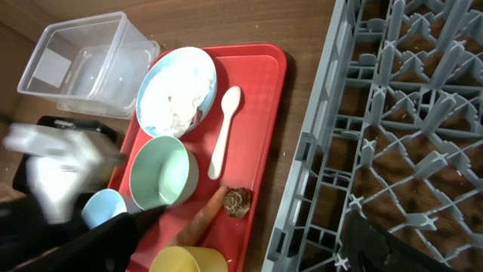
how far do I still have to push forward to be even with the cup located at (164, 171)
approx. 27.8 cm
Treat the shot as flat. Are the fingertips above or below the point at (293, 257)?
above
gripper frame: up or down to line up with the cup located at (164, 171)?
down
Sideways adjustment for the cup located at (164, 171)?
left: 12.7 cm
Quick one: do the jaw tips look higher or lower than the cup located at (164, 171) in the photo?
lower
